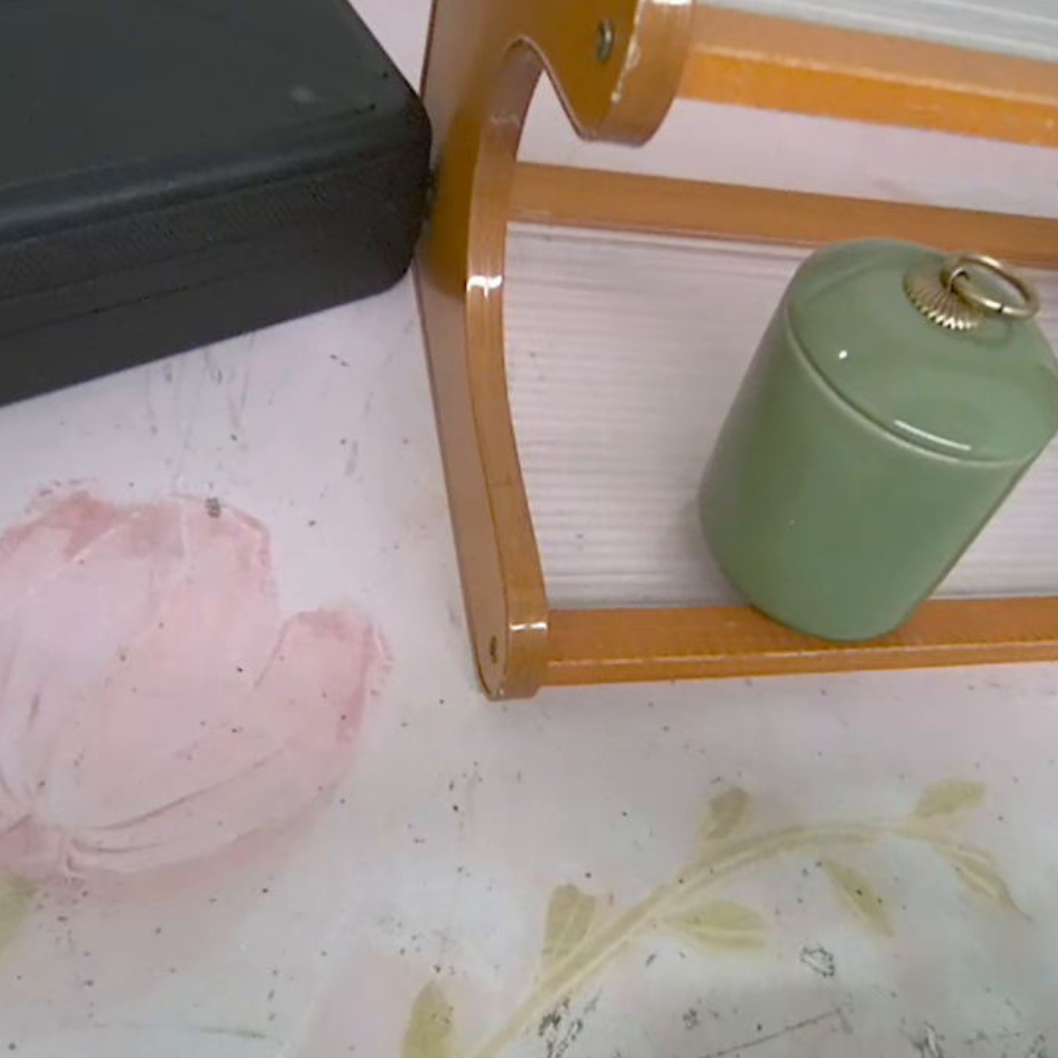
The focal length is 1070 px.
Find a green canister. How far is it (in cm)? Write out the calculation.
Location: (897, 408)
Edges: (749, 371), (1004, 499)
Apparent span = √((1004 - 749)² + (499 - 371)²) = 285 px
True span ≈ 7.0 cm
Distance from the camera = focal length · true span / apparent span = 1070 · 7.0 / 285 = 26.3 cm
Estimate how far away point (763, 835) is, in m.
0.30
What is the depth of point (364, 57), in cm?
30.7
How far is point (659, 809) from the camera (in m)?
0.30
